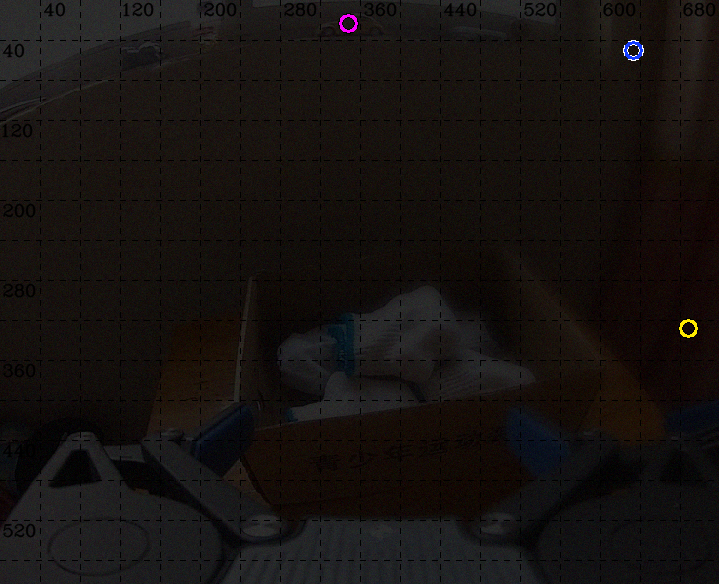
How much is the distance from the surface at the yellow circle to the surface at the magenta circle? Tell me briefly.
Looks like 101 centimeters.
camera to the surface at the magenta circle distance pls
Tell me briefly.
Maybe 53 centimeters.
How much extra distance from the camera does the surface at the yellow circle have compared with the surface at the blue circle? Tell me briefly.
By about 17 centimeters.
